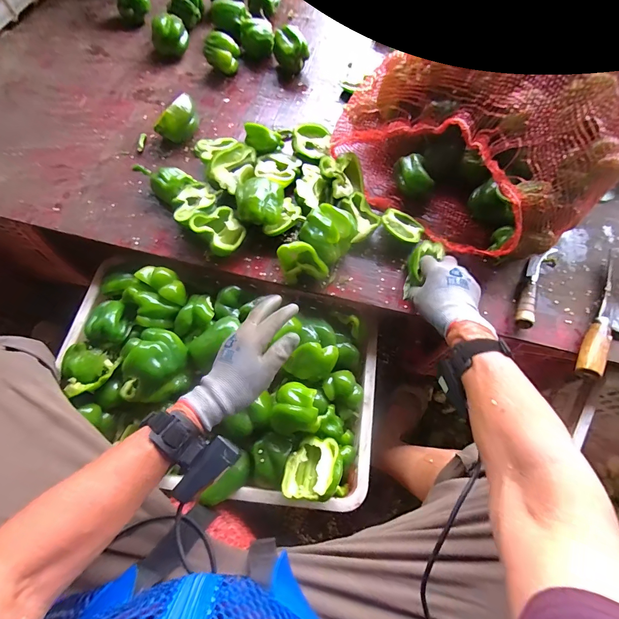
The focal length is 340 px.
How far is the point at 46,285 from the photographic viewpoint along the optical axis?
31.90 inches

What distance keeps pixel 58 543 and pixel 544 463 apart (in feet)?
1.275

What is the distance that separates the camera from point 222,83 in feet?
2.483

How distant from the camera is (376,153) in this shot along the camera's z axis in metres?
0.665

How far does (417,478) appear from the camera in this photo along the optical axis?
1.743 ft

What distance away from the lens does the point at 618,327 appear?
1.745 ft

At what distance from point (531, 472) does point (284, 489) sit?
0.304 meters

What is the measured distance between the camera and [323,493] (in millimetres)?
438

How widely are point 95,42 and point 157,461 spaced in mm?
962

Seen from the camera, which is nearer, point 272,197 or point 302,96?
point 272,197

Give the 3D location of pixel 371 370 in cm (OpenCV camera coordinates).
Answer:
(10.2, 10.0, 56.2)

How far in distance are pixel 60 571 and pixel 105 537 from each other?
36 millimetres

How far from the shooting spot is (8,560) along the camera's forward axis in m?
0.255

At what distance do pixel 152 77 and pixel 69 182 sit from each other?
1.054 ft

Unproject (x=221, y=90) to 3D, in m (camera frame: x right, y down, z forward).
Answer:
(-0.192, -0.478, 0.748)

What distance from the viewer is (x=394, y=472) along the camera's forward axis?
574 millimetres

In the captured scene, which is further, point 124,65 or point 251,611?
point 124,65

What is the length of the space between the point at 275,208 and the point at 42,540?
1.584 feet

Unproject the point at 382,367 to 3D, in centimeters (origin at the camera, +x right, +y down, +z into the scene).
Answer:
(18.2, 14.4, 85.6)

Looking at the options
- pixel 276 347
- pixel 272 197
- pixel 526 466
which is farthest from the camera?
pixel 272 197

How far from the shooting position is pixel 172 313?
57.6 centimetres

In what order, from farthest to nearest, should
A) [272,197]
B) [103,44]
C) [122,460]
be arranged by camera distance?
[103,44] > [272,197] > [122,460]
